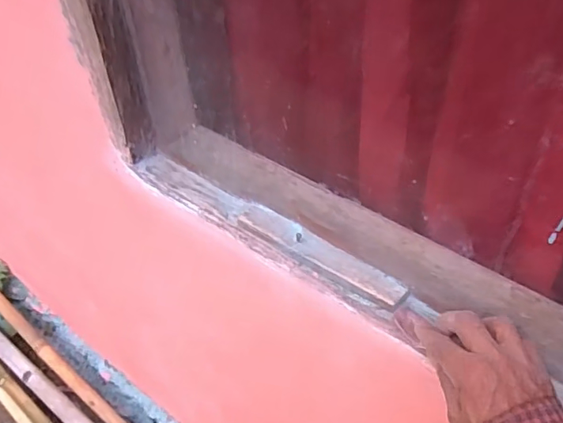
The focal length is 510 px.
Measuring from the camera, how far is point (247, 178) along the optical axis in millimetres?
560

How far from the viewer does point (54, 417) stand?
1.307m

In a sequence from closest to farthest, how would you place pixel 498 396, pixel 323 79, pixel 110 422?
pixel 498 396 → pixel 323 79 → pixel 110 422

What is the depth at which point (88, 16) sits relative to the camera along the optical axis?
0.483m

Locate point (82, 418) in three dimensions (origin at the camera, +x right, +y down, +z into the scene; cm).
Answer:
(-48.9, 51.1, 128.9)

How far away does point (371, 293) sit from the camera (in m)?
0.449

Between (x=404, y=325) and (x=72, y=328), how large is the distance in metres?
1.309

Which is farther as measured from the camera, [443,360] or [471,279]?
[471,279]

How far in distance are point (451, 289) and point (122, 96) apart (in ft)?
1.264

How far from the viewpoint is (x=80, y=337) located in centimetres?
147.9

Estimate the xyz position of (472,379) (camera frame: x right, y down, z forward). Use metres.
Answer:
(0.133, 0.117, 0.345)

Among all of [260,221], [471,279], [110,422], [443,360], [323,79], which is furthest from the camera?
[110,422]

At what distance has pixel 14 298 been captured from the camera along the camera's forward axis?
1566 mm

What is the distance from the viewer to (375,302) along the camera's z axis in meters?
0.448

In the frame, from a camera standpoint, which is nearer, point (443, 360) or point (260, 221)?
point (443, 360)

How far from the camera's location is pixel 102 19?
489 millimetres

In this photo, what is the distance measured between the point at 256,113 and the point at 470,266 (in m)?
0.323

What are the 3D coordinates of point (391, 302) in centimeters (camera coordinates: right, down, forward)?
(9.6, 7.9, 43.8)

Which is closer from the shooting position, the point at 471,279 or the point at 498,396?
the point at 498,396

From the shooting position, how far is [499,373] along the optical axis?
340 millimetres

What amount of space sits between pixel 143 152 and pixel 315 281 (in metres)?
0.259

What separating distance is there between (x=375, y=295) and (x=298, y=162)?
0.268 metres
